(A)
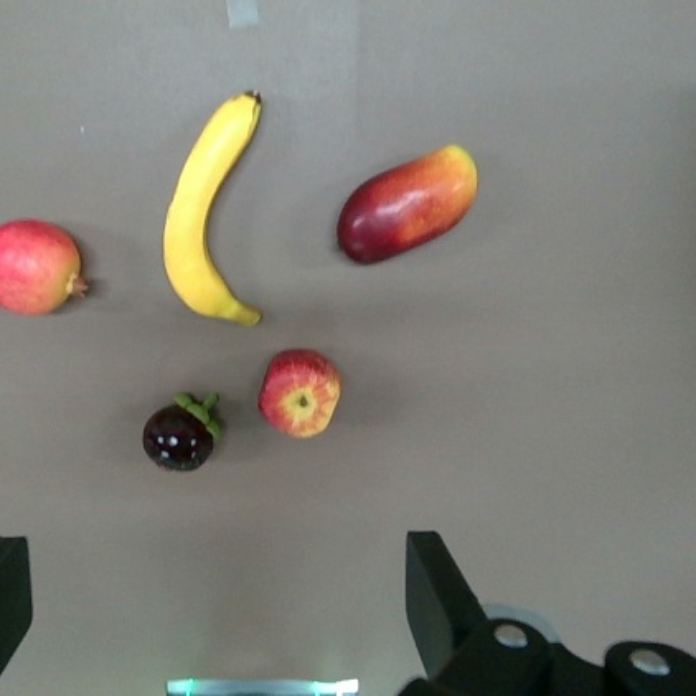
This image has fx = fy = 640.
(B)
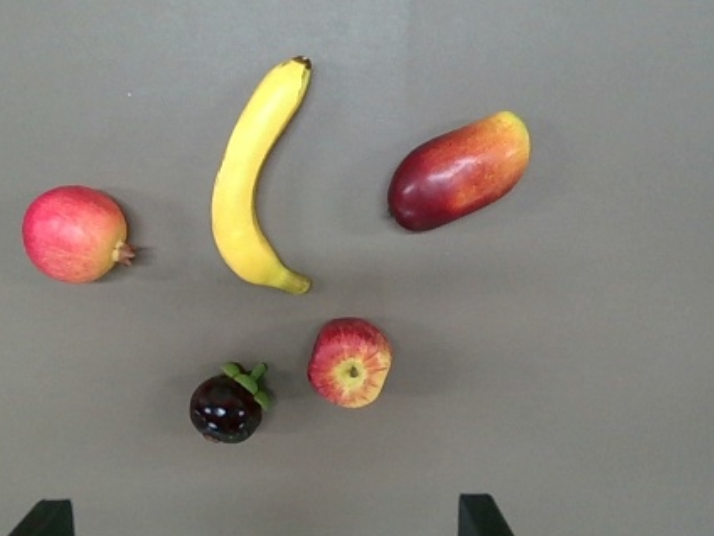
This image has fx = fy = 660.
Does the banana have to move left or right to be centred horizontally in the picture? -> right
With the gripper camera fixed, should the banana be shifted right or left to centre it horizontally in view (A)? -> right
